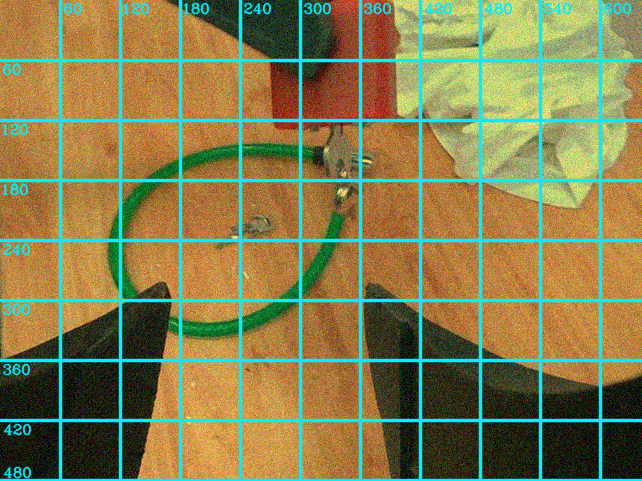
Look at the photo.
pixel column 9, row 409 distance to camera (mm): 57
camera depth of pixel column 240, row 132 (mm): 443
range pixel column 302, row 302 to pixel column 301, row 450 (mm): 115
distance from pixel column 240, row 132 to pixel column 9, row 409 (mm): 411
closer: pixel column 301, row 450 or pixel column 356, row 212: pixel column 301, row 450
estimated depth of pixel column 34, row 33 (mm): 488
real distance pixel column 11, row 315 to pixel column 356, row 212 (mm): 318
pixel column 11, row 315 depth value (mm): 348
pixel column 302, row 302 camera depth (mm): 372
